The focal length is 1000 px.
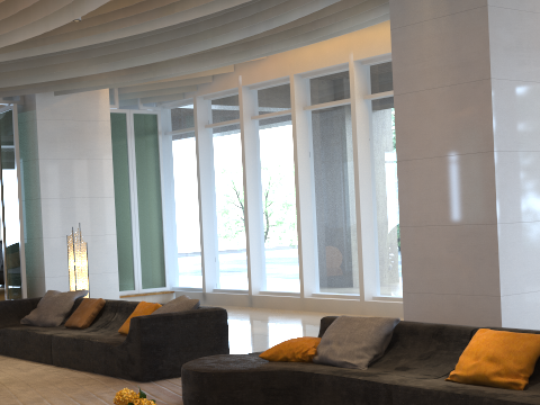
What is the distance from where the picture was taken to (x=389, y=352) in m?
7.05

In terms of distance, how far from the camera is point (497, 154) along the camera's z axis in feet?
27.7

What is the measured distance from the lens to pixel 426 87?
9.08m

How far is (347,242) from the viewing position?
14274 millimetres

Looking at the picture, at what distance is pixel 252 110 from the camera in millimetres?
16057

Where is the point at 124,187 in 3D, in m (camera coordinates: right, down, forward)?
(-2.48, -0.25, 17.64)

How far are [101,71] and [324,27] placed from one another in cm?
378

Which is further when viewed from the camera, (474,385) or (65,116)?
(65,116)

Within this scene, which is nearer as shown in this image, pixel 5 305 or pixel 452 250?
pixel 452 250

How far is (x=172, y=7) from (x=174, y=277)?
828cm

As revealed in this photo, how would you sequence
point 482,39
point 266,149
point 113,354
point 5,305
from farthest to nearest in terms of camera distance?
point 266,149, point 5,305, point 113,354, point 482,39

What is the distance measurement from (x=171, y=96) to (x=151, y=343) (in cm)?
927

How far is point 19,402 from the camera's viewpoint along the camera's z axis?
8209 mm

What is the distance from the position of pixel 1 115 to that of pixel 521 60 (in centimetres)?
1064

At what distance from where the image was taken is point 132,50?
13494 millimetres

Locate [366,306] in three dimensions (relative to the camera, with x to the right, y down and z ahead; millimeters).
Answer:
(1318, 1430, 13620)

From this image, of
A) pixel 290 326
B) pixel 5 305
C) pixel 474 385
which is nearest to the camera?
pixel 474 385

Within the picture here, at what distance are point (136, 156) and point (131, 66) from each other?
4226mm

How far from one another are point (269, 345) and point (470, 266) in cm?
304

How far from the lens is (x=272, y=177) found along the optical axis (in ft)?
51.6

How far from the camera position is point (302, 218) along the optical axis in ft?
48.6

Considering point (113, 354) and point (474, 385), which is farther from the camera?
point (113, 354)

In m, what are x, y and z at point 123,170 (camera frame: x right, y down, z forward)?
(-2.50, -0.54, 17.64)
